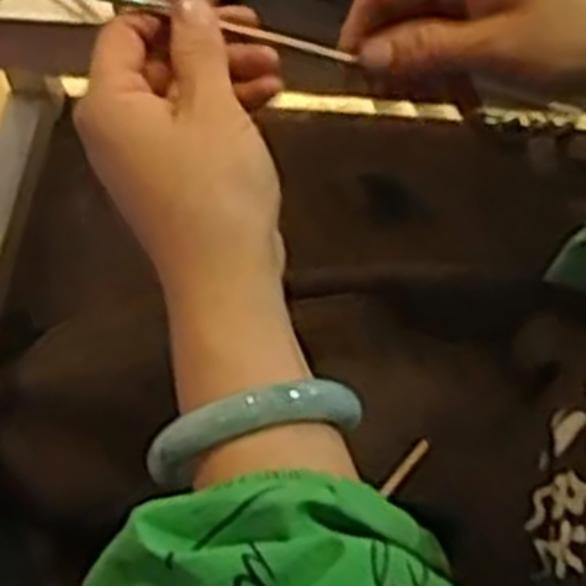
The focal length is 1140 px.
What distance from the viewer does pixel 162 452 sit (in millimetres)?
360

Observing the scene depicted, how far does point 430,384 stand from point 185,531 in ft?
0.559

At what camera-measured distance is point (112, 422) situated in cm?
58.6

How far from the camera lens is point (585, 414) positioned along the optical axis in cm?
30.8

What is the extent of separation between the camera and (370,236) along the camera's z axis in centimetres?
138.6

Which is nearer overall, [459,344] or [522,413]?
[522,413]

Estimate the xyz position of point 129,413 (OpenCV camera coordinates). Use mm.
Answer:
(-84, 61, 583)

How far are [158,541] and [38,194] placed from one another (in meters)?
1.064

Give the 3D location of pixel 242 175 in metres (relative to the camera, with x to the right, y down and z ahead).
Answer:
(-0.016, -0.038, 0.371)

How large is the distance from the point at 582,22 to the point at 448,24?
49mm

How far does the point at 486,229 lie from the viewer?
1399 mm

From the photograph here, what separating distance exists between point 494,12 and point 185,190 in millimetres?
141

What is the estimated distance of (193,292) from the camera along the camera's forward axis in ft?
1.212

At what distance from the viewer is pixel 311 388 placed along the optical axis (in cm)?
35.9

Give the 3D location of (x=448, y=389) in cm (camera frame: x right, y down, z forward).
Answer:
(6.0, 3.7, 45.9)

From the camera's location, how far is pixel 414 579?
0.304 metres

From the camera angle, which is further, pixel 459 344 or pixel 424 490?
pixel 459 344

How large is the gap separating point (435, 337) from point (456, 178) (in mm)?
915

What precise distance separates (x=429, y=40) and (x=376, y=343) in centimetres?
13.7

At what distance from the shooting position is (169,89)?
42.7 cm
